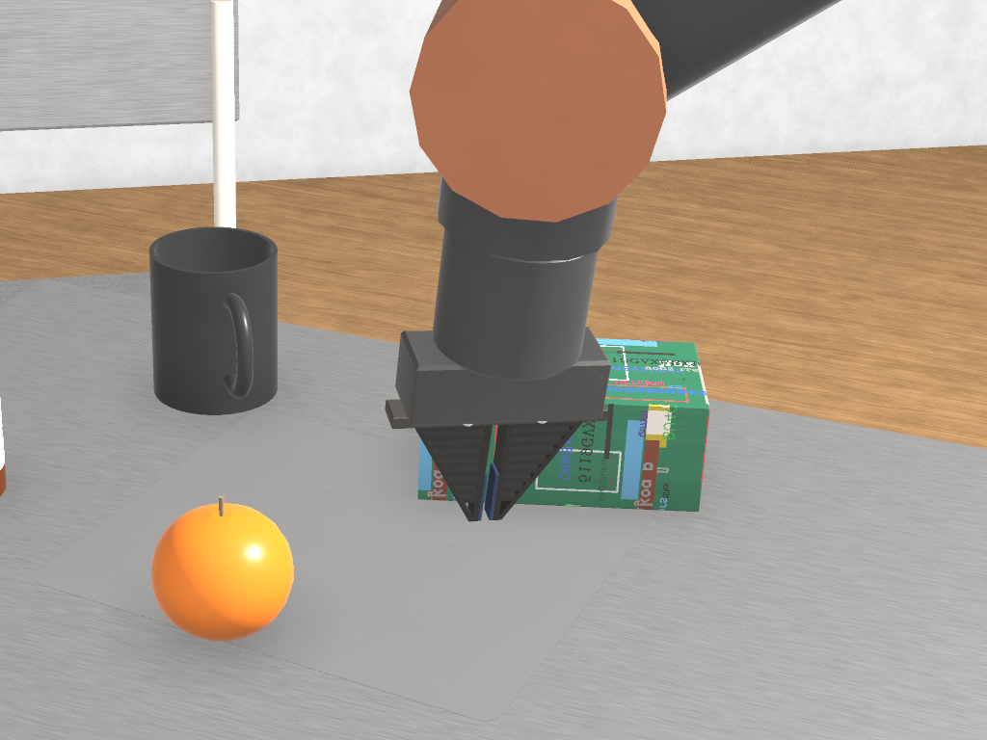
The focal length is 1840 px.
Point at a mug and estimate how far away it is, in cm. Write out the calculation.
Location: (214, 320)
Endpoints: (213, 226), (213, 414)
Apparent span = 414 − 226 = 188 px
True span ≈ 12.2 cm
Depth = focal length × true span / apparent span = 1840 × 12.2 / 188 = 119.4 cm
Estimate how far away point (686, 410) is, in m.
1.03
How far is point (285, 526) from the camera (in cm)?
101.7
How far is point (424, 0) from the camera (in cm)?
402.7
